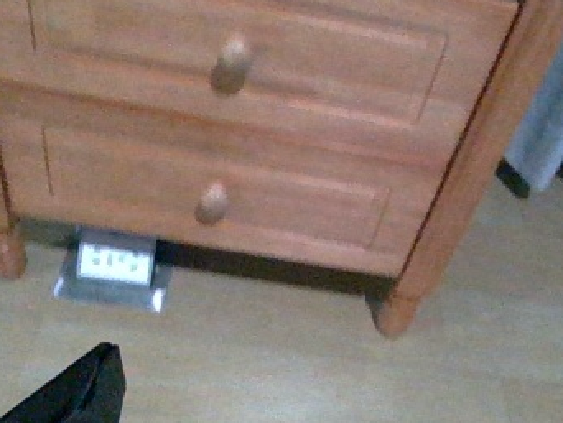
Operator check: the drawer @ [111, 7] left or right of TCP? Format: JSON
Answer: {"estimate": "left"}
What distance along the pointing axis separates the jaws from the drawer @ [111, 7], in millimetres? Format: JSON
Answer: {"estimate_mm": 385}
